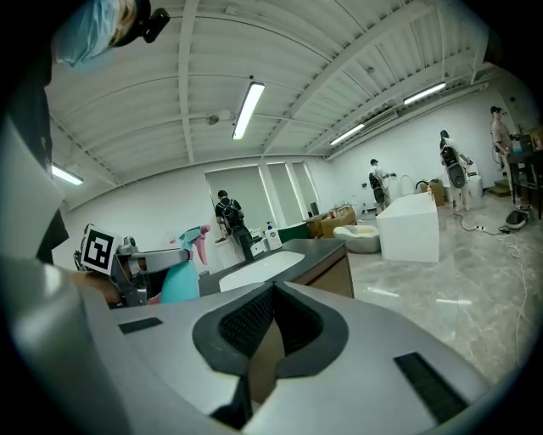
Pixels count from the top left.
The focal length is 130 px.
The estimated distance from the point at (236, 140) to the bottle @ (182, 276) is 10.8 ft.
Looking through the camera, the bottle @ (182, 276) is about 0.6 ft away.
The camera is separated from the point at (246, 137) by 8.9 ft.
